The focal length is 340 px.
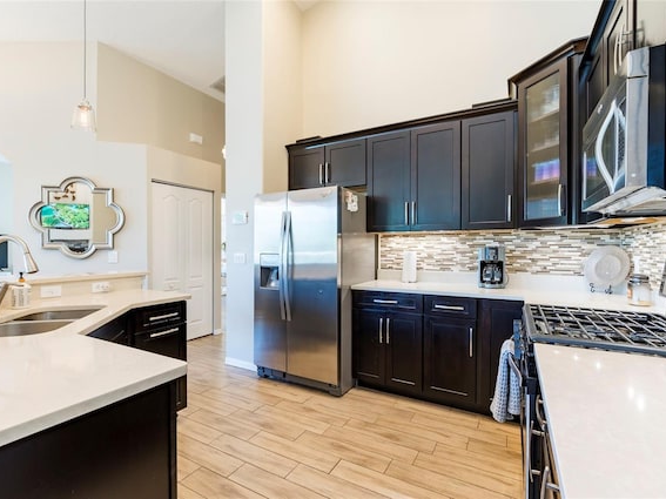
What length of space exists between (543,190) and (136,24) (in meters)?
4.71

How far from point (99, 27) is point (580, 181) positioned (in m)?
5.23

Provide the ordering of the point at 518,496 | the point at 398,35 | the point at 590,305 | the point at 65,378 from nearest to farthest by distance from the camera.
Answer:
the point at 65,378 < the point at 518,496 < the point at 590,305 < the point at 398,35

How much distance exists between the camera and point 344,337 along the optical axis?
303 centimetres

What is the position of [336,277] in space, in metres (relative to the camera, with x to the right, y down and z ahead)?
(0.03, 0.24, 2.94)

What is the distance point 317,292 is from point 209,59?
12.7 ft

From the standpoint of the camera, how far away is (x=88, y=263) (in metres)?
4.20

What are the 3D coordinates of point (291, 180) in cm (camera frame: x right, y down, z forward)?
(-47, -79, 387)

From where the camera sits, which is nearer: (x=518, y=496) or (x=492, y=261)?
(x=518, y=496)

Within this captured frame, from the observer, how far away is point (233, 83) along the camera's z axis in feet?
12.1

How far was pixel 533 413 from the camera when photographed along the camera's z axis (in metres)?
1.27

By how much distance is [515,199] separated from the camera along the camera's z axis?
2.78m

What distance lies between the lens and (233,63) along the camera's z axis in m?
3.70

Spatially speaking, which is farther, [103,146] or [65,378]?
[103,146]

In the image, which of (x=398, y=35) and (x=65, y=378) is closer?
(x=65, y=378)

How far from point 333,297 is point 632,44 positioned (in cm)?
233

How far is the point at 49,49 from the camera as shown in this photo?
4.15 metres

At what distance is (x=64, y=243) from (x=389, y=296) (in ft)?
13.0

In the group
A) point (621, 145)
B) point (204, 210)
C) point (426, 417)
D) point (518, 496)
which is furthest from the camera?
point (204, 210)

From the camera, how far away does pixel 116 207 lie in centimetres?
421

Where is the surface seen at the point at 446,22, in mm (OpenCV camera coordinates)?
(1131, -2260, 3437)

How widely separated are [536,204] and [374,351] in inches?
68.9

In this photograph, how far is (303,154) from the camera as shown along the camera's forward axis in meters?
3.78
